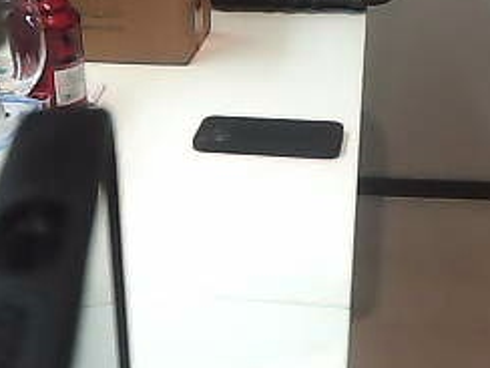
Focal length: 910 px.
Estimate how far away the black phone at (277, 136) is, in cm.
102.2
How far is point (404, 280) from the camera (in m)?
2.028
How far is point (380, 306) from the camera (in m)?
1.948
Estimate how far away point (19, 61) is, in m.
0.963
